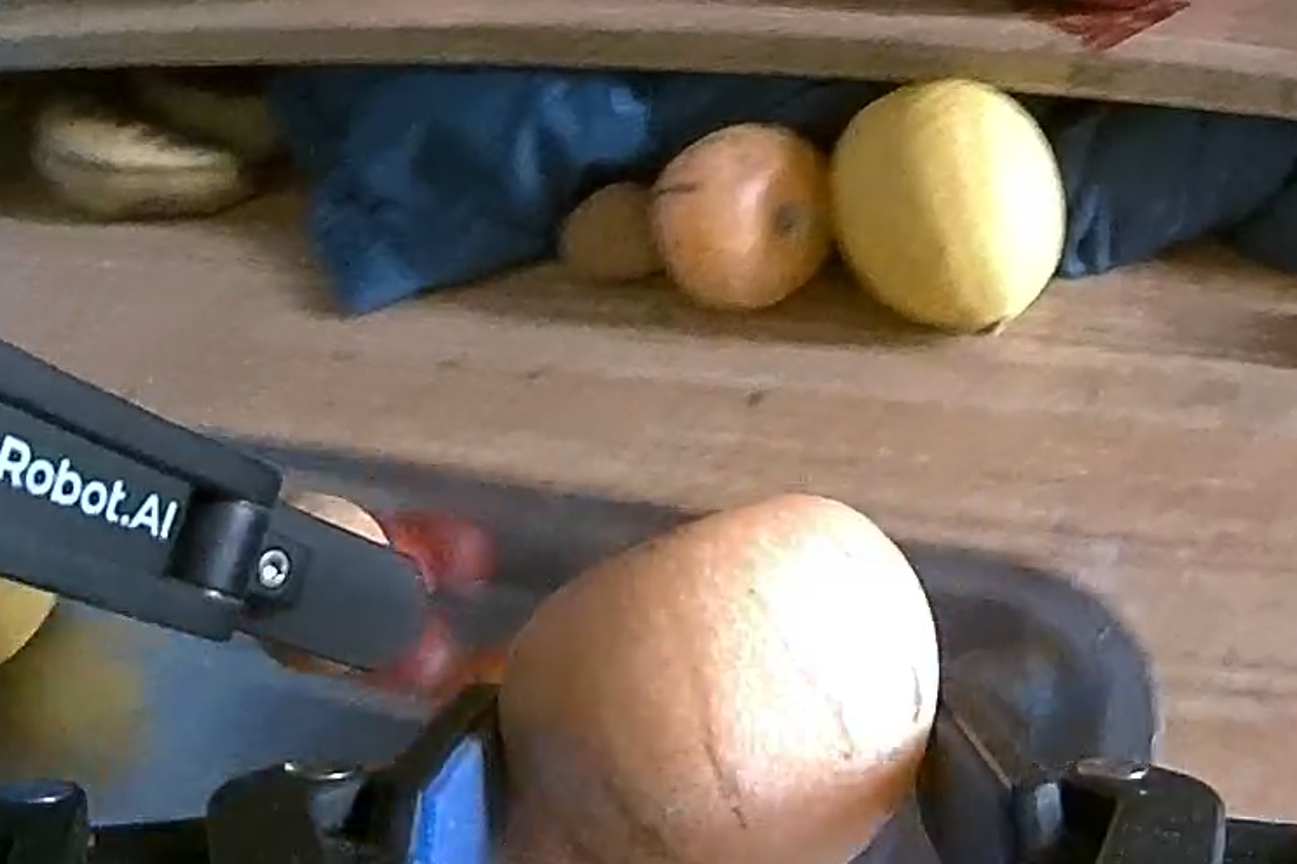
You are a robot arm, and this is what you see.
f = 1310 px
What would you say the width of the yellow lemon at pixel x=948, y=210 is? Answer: roughly 56 millimetres
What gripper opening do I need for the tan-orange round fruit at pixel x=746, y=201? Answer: 44 millimetres
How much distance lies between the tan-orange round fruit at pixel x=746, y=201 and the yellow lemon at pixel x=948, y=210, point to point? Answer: My estimate is 50 millimetres.
